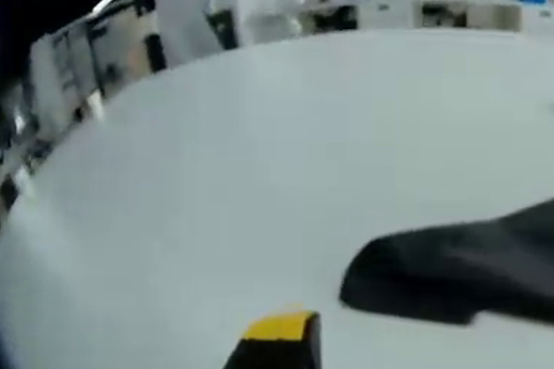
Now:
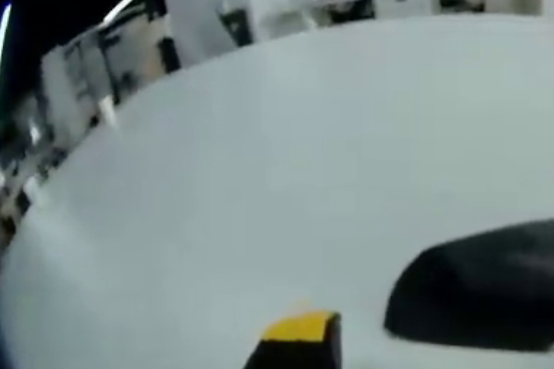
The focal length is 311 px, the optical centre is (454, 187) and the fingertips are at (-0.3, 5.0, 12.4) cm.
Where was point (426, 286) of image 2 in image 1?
[372, 269]
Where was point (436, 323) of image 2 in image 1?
[381, 302]
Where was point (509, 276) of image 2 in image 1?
[442, 266]
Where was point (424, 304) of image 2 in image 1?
[372, 285]
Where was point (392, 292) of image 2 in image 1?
[346, 273]
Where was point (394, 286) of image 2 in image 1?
[347, 269]
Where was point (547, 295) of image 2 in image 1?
[475, 284]
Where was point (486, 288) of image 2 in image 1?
[423, 274]
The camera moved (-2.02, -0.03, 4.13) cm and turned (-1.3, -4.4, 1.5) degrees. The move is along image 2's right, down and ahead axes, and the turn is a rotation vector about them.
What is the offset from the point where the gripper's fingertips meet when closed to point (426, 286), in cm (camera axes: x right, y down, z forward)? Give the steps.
In image 1: (372, 269)
Lens distortion: too large to triangulate
Estimated depth ≈ 14.2 cm
Right of the camera ≈ -1.3 cm
Down from the camera ≈ 4.7 cm
Offset = (right, down, depth) - fingertips = (-1.3, 4.7, 14.2) - (-0.3, 5.0, 12.4) = (-1.0, -0.3, 1.8) cm
Between the fingers? no
